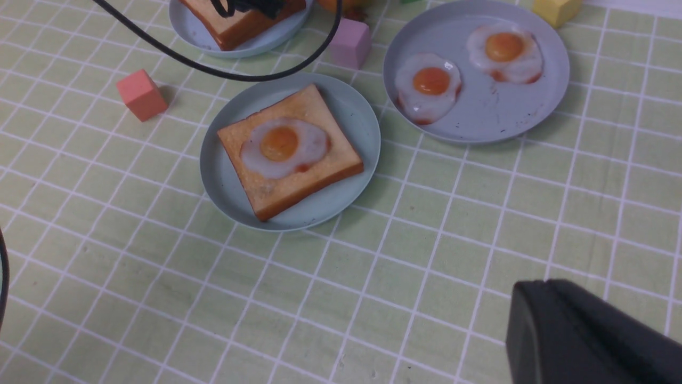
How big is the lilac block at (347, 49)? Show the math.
True span: about 5.0 cm
Edges: (341, 65), (360, 22)
Span in pixels = sqrt((360 - 341)^2 + (65 - 22)^2) = 47 px
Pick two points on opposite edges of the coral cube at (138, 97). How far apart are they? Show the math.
True span: about 3.8 cm
Edges: (126, 105), (157, 87)
Span in pixels = sqrt((157 - 126)^2 + (105 - 87)^2) = 36 px
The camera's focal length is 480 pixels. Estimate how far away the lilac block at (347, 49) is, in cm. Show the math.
Distance from the camera = focal length * true span / span in pixels = 480 * 5.0 / 47 = 51.1 cm
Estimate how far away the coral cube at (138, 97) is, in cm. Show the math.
Distance from the camera = focal length * true span / span in pixels = 480 * 3.8 / 36 = 50.7 cm
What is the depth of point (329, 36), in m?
0.523
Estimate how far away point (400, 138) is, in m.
0.495
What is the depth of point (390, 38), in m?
0.557
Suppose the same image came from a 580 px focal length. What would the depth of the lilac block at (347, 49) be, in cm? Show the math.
Distance from the camera = focal length * true span / span in pixels = 580 * 5.0 / 47 = 61.7 cm
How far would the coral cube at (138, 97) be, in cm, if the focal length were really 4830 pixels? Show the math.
Distance from the camera = focal length * true span / span in pixels = 4830 * 3.8 / 36 = 509.8 cm
